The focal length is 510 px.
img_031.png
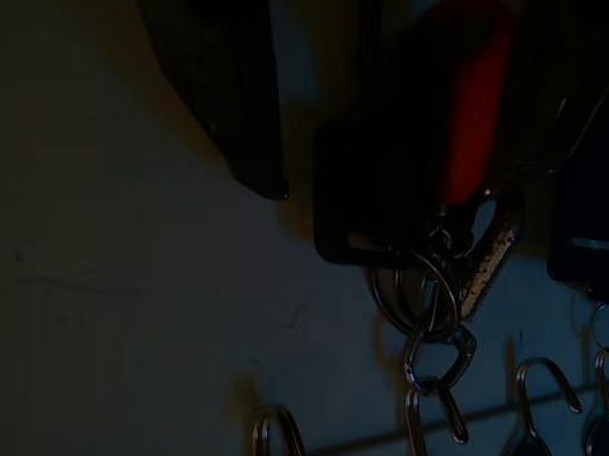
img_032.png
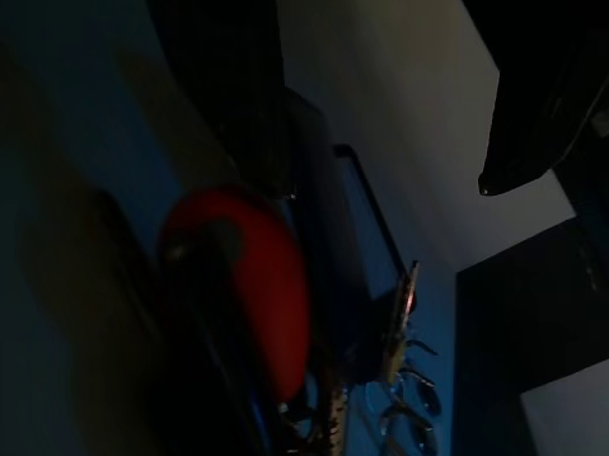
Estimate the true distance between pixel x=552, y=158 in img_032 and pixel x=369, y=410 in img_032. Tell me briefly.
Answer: 163 mm
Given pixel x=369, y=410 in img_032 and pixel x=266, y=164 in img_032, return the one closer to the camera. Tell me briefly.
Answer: Pixel x=266, y=164 in img_032 is nearer the lens.
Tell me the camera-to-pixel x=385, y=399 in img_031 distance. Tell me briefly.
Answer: 128 mm or so.
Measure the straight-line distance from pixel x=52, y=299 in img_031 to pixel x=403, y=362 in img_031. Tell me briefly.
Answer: Close to 81 mm.
